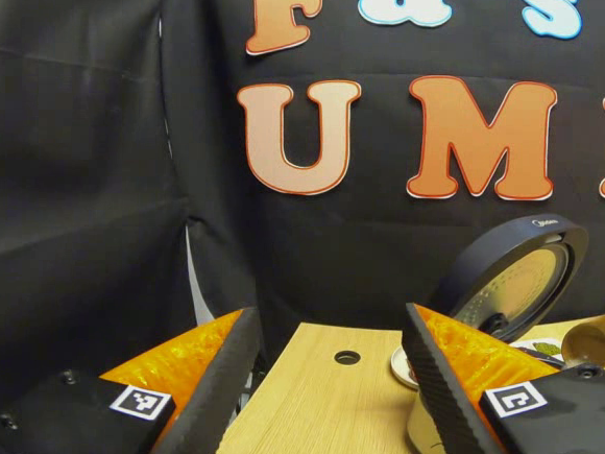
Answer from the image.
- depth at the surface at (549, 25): 51.4 cm.
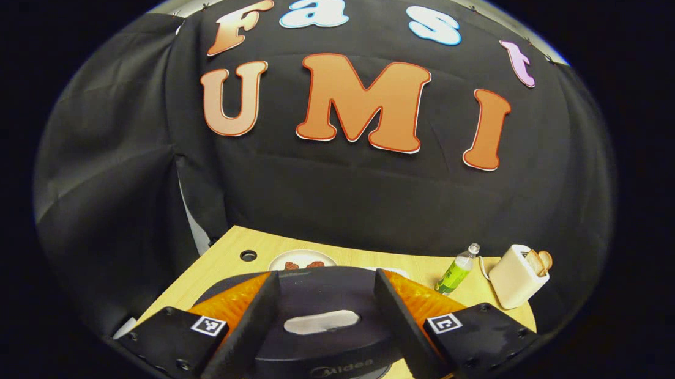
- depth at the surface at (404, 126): 51.5 cm.
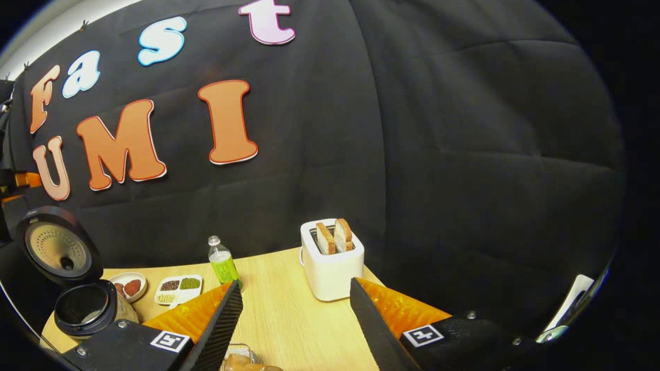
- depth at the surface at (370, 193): 91.4 cm.
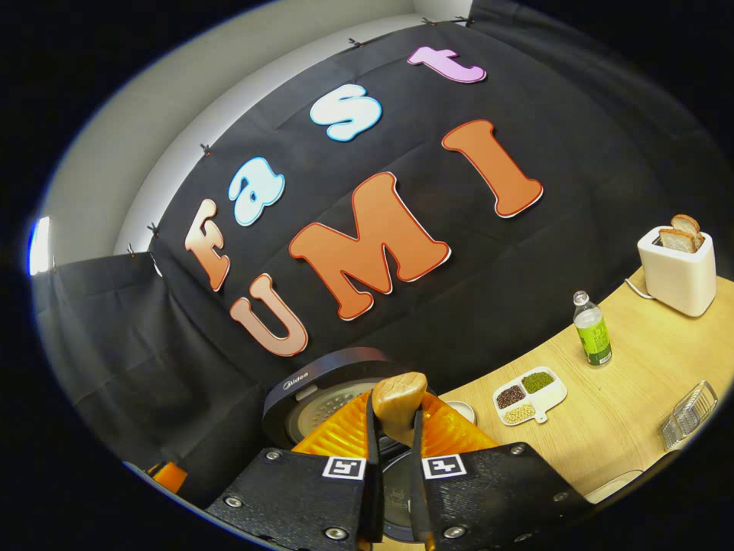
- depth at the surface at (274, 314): 79.0 cm.
